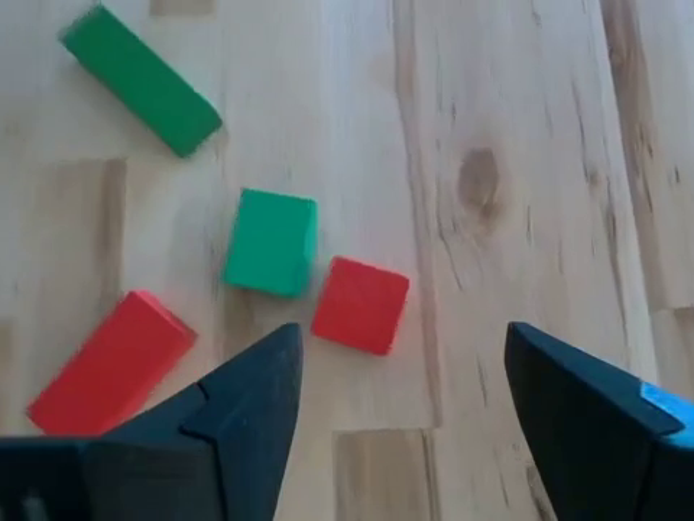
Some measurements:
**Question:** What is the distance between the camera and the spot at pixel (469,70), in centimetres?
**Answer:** Somewhere near 21.3 cm.

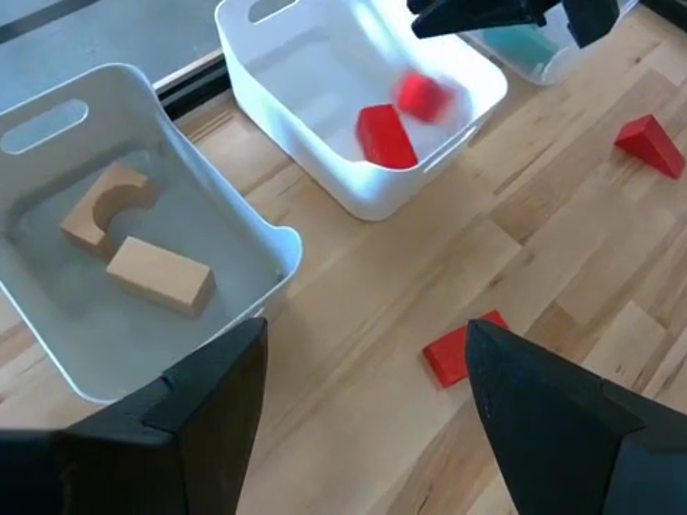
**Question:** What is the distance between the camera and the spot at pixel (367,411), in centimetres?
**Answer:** Somewhere near 31.1 cm.

